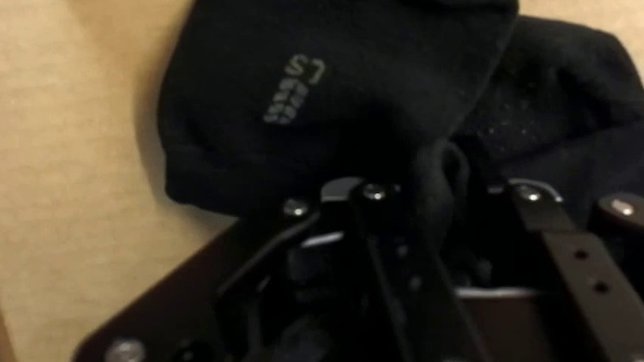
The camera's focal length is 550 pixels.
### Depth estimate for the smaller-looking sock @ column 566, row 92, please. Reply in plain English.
The smaller-looking sock @ column 566, row 92 sits about 161 millimeters away.

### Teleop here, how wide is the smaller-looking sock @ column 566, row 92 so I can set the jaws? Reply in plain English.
Probably around 43 millimeters.

